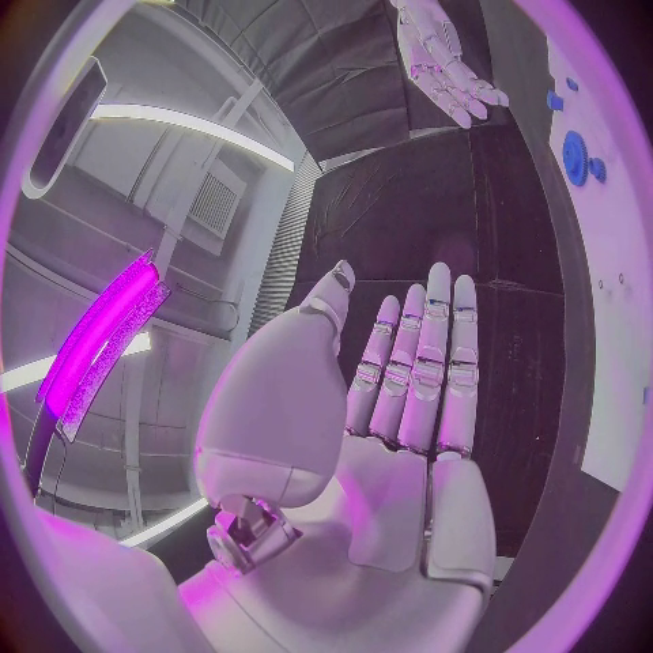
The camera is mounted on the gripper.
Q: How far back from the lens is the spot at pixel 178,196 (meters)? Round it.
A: Around 1.3 metres
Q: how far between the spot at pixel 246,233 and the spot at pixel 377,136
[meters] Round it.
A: Around 1.6 metres
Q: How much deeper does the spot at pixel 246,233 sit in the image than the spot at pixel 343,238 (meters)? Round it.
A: Around 0.8 metres
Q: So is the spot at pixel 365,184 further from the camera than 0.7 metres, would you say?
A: Yes
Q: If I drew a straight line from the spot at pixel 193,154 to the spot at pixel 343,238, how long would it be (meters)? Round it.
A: Around 1.8 metres
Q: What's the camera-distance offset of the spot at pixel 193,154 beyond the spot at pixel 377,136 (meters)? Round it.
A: Around 0.3 metres
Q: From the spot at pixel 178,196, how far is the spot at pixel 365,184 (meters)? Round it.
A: Around 1.8 metres
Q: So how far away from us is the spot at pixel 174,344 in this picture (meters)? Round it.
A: Around 1.5 metres
